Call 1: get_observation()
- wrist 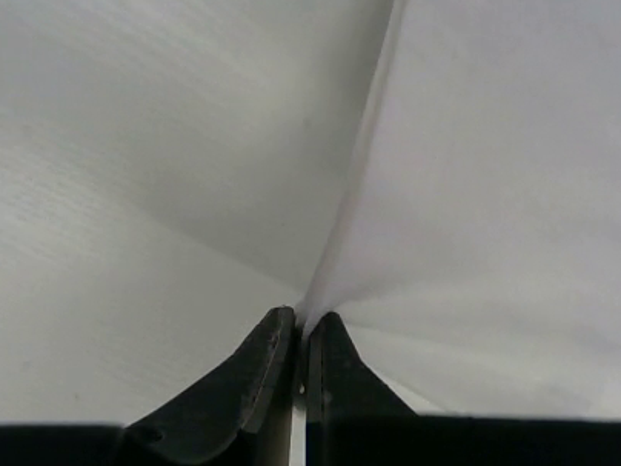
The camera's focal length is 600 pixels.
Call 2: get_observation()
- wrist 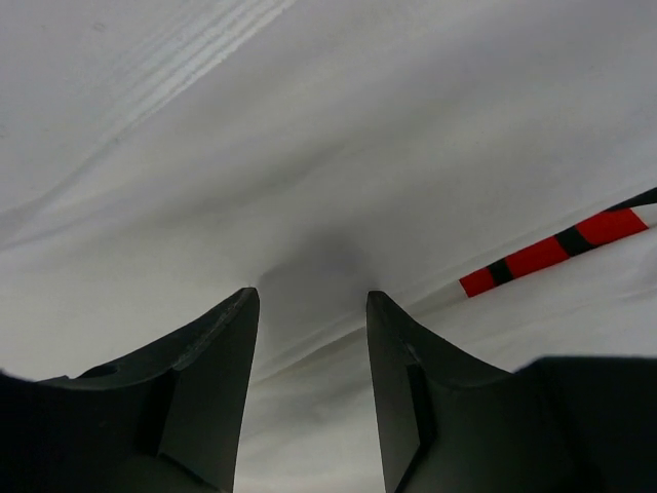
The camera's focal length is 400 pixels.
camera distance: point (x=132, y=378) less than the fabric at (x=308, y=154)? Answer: Yes
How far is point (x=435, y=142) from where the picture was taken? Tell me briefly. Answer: The camera's distance to point (x=435, y=142) comes out to 5.2 inches.
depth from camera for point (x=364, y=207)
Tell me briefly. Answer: Point (x=364, y=207) is at a depth of 5.6 inches.
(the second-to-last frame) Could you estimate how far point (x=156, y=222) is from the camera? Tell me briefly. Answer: The distance between the lens and point (x=156, y=222) is 9.0 inches.
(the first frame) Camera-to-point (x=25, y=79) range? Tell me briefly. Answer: In camera coordinates, point (x=25, y=79) has a depth of 7.9 inches.
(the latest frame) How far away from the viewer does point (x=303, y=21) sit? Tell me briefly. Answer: The camera is separated from point (x=303, y=21) by 4.8 inches.
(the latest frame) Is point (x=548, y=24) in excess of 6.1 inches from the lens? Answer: No
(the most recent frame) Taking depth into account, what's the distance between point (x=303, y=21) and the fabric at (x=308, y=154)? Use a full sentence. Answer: distance from point (x=303, y=21) to the fabric at (x=308, y=154) is roughly 1.6 inches
